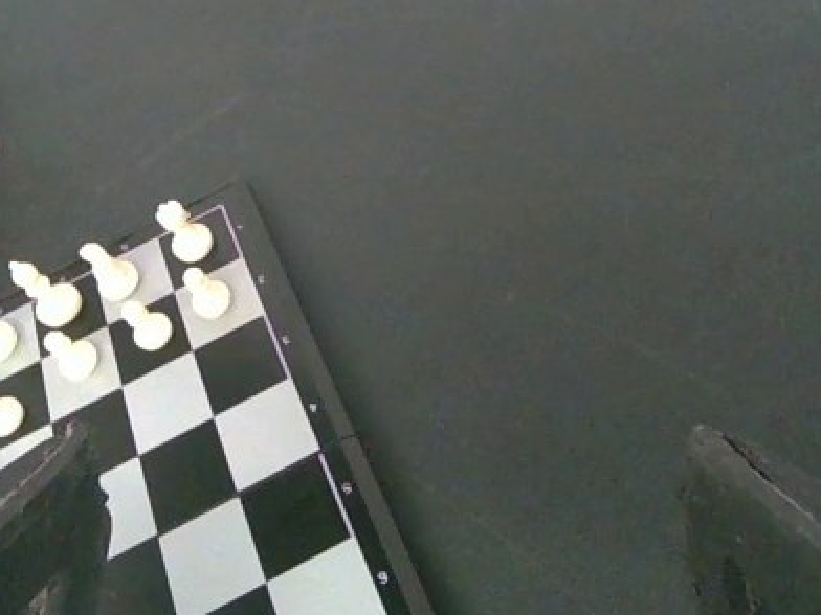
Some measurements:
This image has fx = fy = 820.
Query: Left or right: which way must the jaws travel to line up with the board at <258, 580>?
Result: left
Query: Along the gripper's pointing direction, how far is the fingertip plane from the board at <258, 580>? Roughly is fine. Spell it out.
Result: eleven centimetres
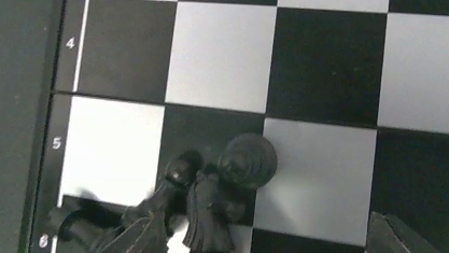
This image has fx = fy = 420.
Query: Left or right: which way must the jaws travel to line up with the board at <365, 12>?
Result: right
Query: Along the gripper's pointing direction, how far is the fingertip plane from the board at <365, 12>? Roughly is fine. Spell it out.
Result: five centimetres
